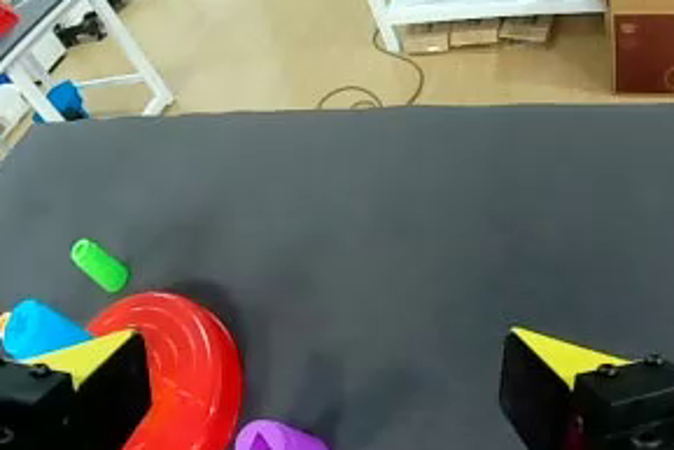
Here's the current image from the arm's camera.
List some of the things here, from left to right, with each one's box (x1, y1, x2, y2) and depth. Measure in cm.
1. blue plastic object: [2, 298, 93, 361], 23.7 cm
2. cardboard box: [450, 19, 499, 49], 162.1 cm

